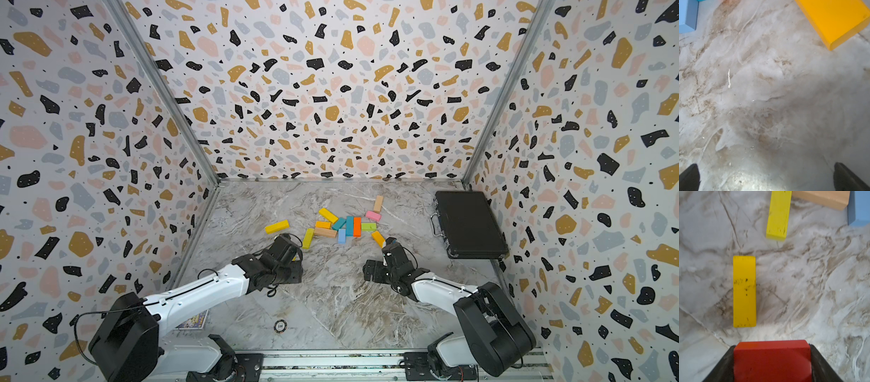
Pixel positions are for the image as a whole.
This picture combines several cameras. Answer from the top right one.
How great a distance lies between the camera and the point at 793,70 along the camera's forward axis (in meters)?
0.118

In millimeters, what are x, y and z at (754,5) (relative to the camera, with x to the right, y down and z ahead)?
(-21, -84, 136)

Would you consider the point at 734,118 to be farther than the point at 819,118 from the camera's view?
Yes

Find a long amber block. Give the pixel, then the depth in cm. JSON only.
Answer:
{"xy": [825, 4], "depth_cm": 9.9}

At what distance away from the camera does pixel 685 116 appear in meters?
0.156

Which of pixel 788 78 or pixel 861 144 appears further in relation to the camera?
pixel 788 78

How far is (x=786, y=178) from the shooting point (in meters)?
0.113

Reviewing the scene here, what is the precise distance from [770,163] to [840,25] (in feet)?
0.360

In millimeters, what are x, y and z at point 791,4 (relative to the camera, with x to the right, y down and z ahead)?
(15, -75, 123)

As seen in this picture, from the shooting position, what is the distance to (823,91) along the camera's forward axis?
109 mm

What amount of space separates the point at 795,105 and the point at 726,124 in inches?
2.79

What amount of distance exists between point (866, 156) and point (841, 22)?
8.5cm

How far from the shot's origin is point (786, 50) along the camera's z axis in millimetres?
121

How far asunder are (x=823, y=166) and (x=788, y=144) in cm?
2.9

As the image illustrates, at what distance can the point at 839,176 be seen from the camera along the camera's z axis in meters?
0.091

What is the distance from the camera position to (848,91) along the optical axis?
10.3 cm

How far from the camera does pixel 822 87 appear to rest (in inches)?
4.29
